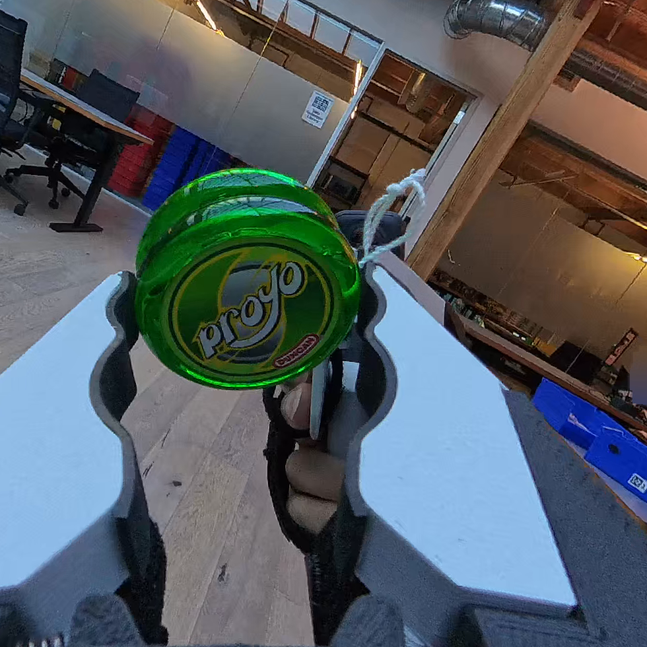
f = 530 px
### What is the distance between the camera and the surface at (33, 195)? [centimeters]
around 354.3 cm

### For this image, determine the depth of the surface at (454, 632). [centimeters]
around 6.6 cm

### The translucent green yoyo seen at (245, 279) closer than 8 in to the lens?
yes

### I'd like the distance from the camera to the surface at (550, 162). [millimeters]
around 5137 mm

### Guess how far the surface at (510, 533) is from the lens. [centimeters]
around 7.3 cm

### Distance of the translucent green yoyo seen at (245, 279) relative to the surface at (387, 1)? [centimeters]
around 542.0 cm

